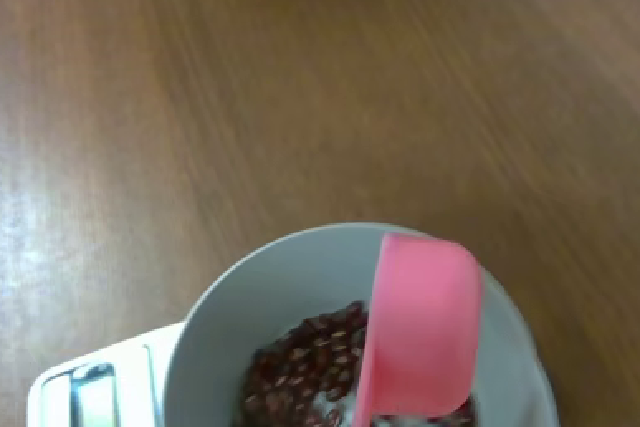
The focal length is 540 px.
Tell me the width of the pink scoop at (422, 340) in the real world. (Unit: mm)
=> approx. 23 millimeters
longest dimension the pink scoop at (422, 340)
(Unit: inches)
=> approx. 1.5 inches
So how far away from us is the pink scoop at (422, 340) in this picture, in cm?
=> approx. 10.9 centimeters
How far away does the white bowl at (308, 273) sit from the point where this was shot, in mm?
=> approx. 212 millimeters
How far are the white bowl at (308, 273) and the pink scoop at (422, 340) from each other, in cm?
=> approx. 10.9 centimeters
